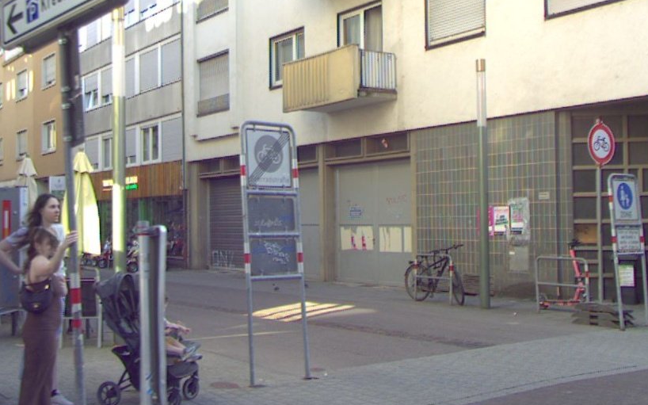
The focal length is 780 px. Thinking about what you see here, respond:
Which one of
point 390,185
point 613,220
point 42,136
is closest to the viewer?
point 613,220

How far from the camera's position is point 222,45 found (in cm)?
2484

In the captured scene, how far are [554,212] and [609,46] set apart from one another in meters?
3.17

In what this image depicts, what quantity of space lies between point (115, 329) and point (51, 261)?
162cm

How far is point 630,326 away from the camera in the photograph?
11.5 m

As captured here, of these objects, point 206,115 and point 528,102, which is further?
point 206,115

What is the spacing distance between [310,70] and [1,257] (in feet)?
44.4

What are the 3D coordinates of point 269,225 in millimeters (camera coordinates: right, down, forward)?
(-578, 230, 8107)

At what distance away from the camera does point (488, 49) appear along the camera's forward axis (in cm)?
1681

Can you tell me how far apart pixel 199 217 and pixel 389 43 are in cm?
1088

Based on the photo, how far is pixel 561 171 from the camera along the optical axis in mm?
15826

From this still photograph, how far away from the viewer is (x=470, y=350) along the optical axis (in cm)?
945

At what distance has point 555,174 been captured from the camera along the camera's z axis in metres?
15.9

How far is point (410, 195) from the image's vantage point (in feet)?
61.6

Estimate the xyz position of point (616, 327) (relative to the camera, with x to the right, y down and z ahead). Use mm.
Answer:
(4056, 1678, 11405)

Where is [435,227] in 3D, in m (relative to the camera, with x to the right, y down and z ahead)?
(2.49, 0.53, 18.18)

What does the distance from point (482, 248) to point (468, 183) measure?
1.41 m

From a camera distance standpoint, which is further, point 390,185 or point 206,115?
point 206,115

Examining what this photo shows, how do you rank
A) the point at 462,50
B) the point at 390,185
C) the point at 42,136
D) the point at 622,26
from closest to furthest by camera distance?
1. the point at 622,26
2. the point at 462,50
3. the point at 390,185
4. the point at 42,136

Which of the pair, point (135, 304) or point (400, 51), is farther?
point (400, 51)

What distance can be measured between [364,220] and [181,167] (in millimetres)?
9236

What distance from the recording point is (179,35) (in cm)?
2743

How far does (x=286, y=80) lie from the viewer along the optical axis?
790 inches
